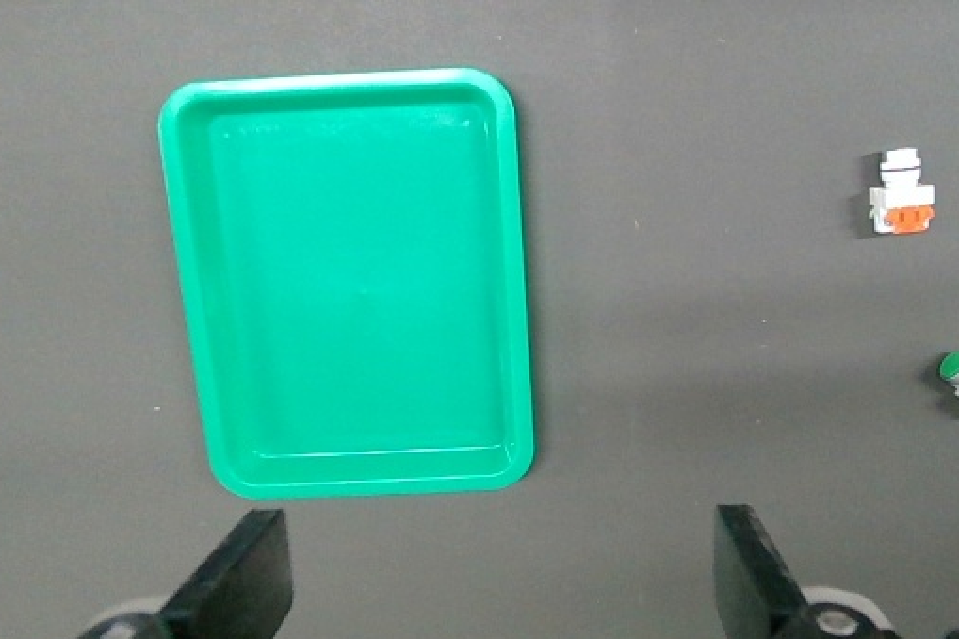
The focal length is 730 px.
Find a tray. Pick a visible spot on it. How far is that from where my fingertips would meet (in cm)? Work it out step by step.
Where the fingertips would meet: at (504, 555), depth ~ 16.4 cm
Tray: at (347, 281), depth ~ 58.5 cm
Forward = object depth - fingertip depth = 58.5 - 16.4 = 42.1 cm
Right of the fingertips ~ -15.2 cm
Down from the fingertips ~ -6.0 cm
Distance = sqrt(forward**2 + right**2 + down**2) = sqrt(42.1**2 + (-15.2)**2 + (-6.0)**2) = 45.2 cm
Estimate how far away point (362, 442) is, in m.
0.612
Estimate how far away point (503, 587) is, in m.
0.642
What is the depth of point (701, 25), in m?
0.545
